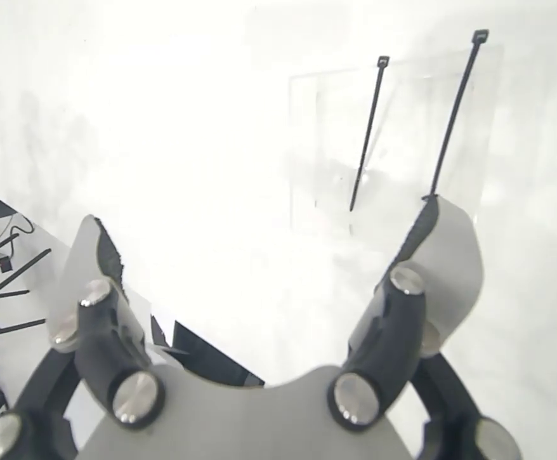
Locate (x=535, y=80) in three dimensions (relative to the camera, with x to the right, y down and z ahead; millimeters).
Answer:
(128, -75, 135)

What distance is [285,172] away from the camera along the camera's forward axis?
0.709 feet

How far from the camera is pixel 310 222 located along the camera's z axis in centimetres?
21.9

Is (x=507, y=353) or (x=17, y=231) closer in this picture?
(x=507, y=353)

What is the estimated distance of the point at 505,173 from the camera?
0.15 metres

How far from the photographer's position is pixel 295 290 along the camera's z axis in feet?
0.81

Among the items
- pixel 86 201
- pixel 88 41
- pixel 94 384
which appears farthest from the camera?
pixel 86 201

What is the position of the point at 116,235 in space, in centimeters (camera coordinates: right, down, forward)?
(-20.6, 0.4, 35.4)

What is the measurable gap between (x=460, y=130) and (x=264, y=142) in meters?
0.13

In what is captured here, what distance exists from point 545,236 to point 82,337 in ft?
0.69

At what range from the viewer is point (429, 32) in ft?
0.48

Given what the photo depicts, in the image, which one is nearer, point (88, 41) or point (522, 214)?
point (522, 214)

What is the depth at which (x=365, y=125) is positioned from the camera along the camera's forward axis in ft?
0.58

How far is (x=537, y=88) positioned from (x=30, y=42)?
47.9 centimetres

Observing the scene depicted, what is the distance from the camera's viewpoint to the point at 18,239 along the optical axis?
6.386 ft

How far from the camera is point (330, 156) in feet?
0.64

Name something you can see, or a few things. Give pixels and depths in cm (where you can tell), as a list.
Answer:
- clear flat plastic sheet (304, 155)
- table (131, 40): 24.0 cm

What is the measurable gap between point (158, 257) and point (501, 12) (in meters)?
0.34
